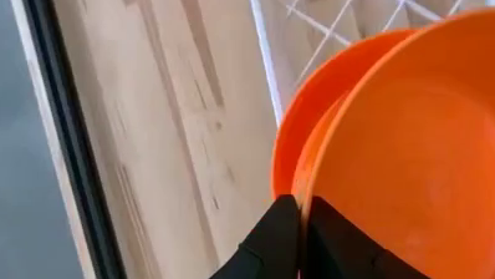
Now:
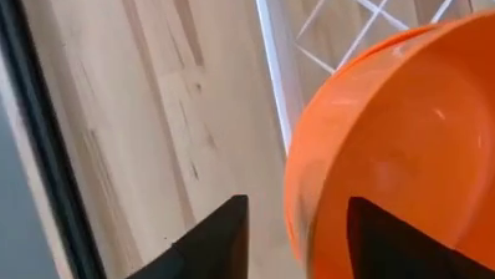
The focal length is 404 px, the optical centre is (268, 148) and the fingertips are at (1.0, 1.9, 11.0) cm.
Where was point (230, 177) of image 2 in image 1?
[248, 209]
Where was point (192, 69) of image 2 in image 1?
[213, 110]
